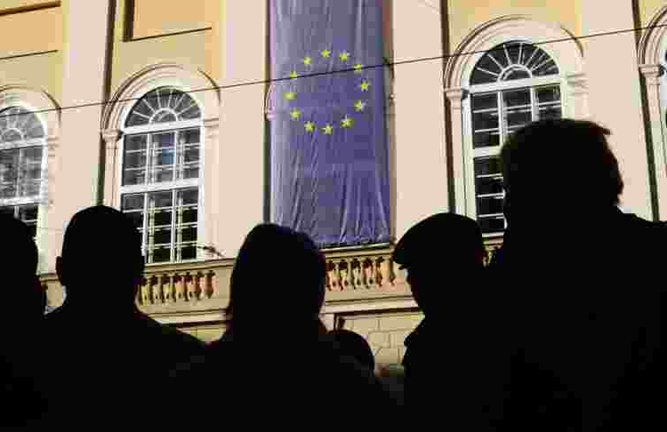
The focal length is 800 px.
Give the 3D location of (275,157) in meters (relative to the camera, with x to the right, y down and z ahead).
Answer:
(-0.99, -0.99, 13.65)

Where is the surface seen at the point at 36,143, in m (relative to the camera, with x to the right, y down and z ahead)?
(-5.58, -1.37, 15.31)

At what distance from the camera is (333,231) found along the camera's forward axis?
42.0ft

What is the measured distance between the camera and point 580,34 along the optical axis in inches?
510

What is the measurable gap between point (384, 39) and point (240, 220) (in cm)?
401

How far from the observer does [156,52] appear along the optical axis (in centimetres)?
1509

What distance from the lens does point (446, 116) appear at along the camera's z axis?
44.2 feet

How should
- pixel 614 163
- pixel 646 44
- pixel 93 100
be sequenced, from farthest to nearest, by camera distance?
pixel 93 100 > pixel 646 44 > pixel 614 163

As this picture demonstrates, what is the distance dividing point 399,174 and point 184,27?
5.25 metres

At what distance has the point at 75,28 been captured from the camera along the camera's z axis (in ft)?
50.6

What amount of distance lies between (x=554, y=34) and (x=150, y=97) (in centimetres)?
741

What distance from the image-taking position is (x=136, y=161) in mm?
15037

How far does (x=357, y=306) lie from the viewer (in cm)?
1267

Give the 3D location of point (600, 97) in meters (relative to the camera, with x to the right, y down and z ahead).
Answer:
(4.31, -1.91, 12.64)

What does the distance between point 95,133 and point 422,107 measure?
6.11 m

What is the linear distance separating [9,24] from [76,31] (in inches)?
70.5

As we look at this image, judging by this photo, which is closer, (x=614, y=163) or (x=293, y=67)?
(x=614, y=163)

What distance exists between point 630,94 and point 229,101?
22.5 feet

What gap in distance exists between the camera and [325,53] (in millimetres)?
13671

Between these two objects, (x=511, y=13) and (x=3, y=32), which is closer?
(x=511, y=13)

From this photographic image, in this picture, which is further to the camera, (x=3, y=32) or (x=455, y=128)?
(x=3, y=32)

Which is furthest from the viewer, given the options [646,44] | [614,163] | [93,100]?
[93,100]

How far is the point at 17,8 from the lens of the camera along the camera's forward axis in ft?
52.7
